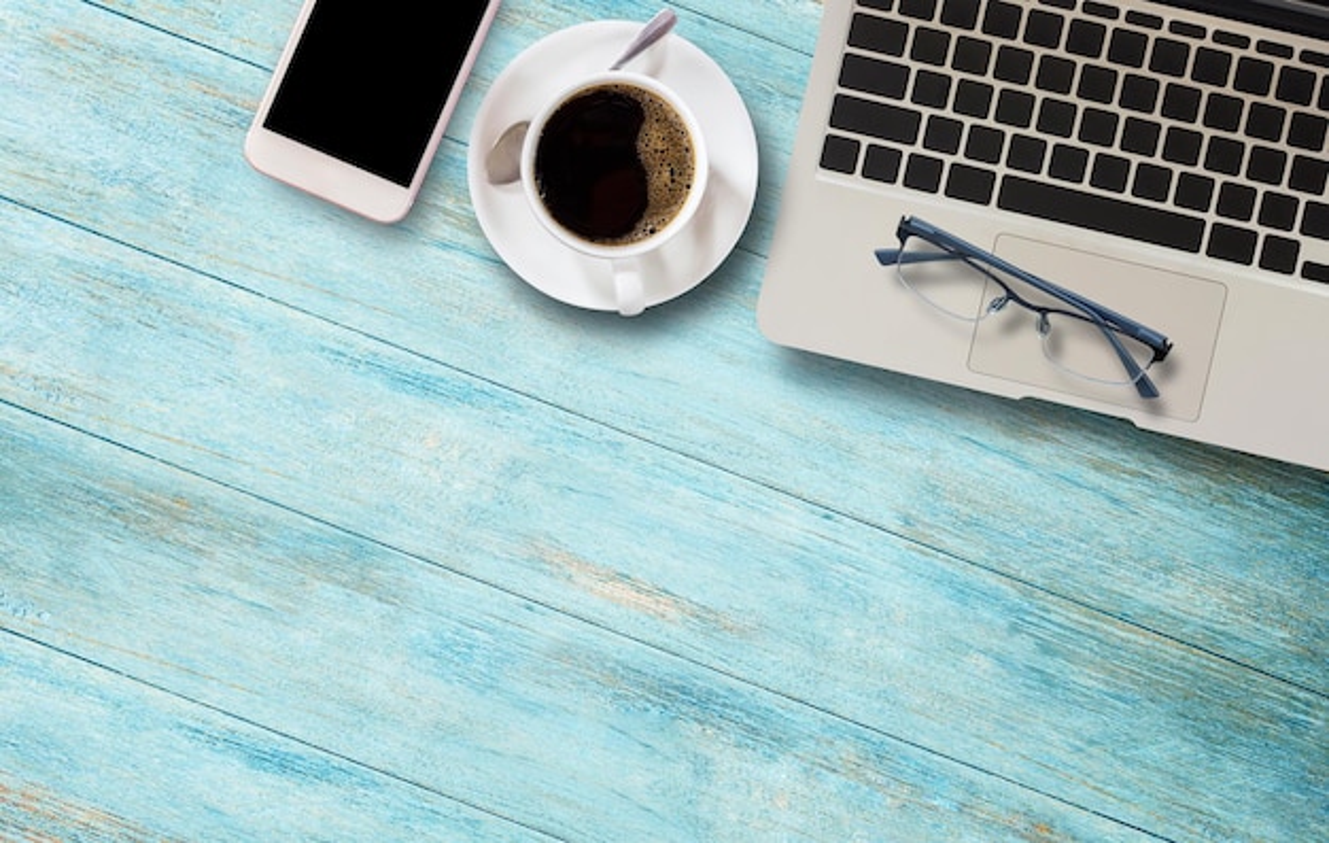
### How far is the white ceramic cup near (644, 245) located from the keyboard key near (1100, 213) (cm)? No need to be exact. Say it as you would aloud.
twenty-one centimetres

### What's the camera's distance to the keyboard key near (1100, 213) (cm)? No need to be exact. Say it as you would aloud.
ninety-seven centimetres

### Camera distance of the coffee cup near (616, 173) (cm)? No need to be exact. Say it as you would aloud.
ninety-eight centimetres

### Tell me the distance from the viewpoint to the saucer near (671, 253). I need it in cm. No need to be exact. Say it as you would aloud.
ninety-nine centimetres

